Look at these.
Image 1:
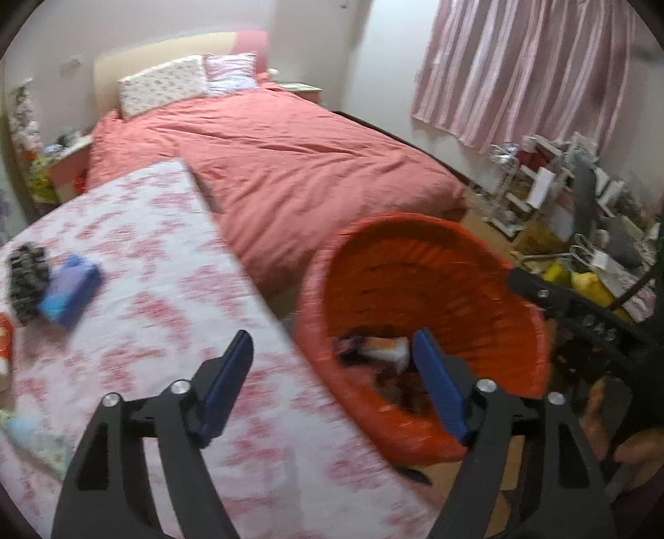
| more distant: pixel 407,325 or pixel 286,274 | pixel 286,274 |
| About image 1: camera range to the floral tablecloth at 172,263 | 0.204 meters |
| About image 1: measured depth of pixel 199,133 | 1.044 meters |
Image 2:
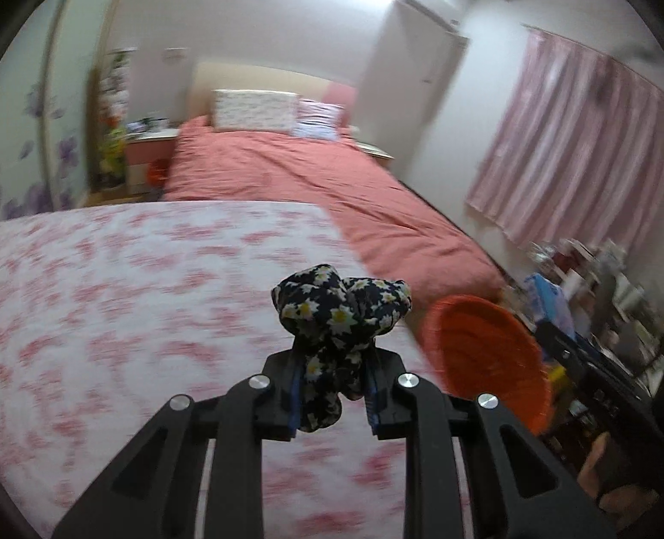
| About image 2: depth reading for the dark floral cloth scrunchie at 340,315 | 0.092 meters |
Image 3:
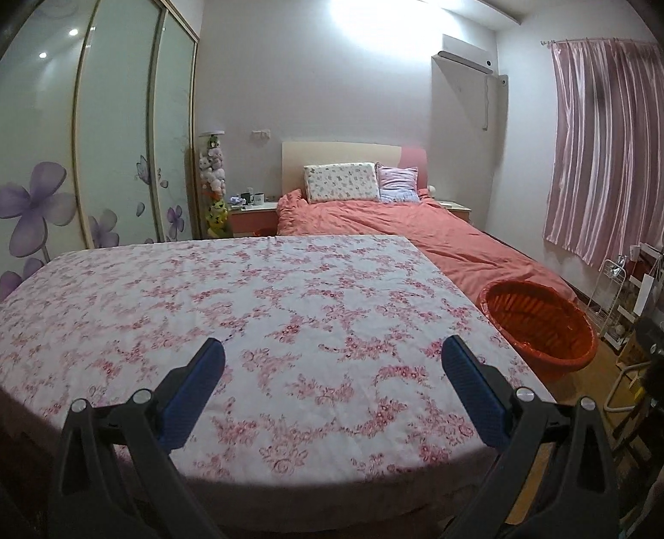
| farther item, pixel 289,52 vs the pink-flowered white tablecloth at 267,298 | pixel 289,52 |
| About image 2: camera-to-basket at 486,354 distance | 0.444 meters |
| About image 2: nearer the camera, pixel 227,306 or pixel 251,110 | pixel 227,306 |
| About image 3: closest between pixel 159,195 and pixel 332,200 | pixel 159,195 |
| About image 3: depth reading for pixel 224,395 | 0.232 meters |
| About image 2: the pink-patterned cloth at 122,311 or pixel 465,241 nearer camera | the pink-patterned cloth at 122,311 |
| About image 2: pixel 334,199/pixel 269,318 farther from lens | pixel 334,199 |
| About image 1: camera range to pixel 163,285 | 0.187 meters |
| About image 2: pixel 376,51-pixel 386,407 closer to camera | pixel 386,407 |
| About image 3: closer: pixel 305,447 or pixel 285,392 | pixel 305,447 |
